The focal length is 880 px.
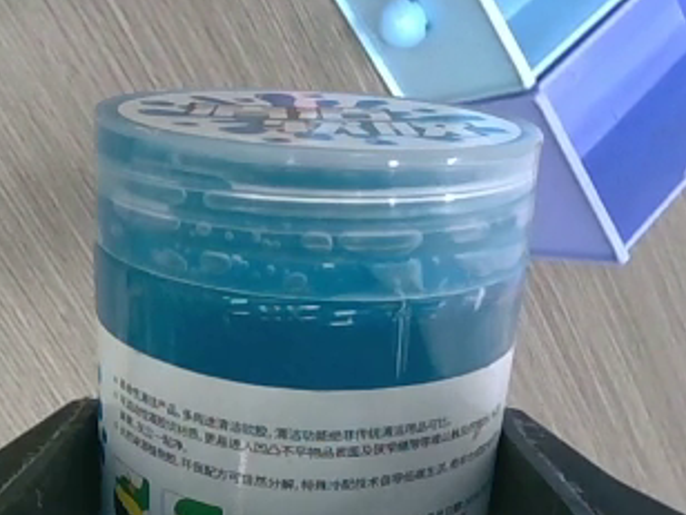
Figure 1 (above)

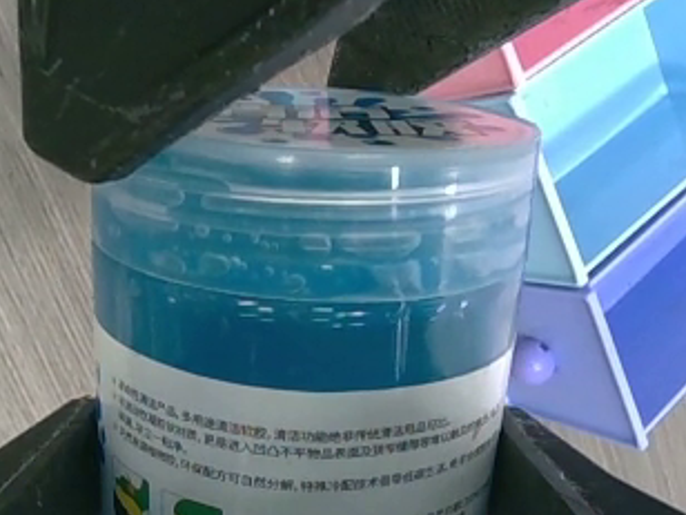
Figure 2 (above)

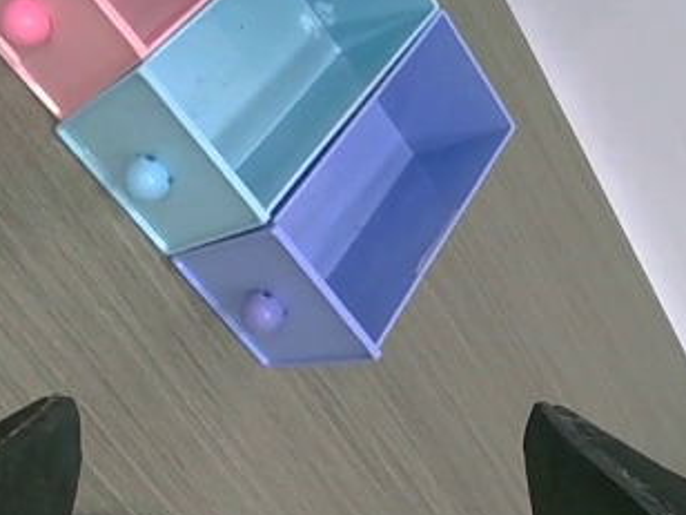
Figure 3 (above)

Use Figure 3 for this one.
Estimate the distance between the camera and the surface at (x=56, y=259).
~14.1 inches
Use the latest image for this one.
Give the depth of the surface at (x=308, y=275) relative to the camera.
~13.5 inches
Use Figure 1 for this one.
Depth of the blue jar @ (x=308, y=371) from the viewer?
~4.1 inches
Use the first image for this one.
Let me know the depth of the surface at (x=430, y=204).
~4.1 inches
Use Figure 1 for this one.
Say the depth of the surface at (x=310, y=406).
~4.1 inches
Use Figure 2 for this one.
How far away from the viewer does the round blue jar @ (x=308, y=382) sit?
~4.1 inches
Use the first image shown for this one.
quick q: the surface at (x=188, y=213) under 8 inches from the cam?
yep
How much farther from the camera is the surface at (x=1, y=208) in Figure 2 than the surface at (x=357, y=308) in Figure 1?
6.8 inches
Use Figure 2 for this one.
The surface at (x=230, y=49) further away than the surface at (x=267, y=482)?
nope
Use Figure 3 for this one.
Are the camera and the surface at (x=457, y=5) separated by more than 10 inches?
yep
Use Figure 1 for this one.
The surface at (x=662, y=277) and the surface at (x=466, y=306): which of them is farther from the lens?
the surface at (x=662, y=277)
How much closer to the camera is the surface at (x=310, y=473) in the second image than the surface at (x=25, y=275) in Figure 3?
9.5 inches
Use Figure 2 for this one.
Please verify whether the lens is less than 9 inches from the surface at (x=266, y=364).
yep
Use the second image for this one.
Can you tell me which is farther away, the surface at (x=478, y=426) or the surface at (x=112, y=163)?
the surface at (x=478, y=426)
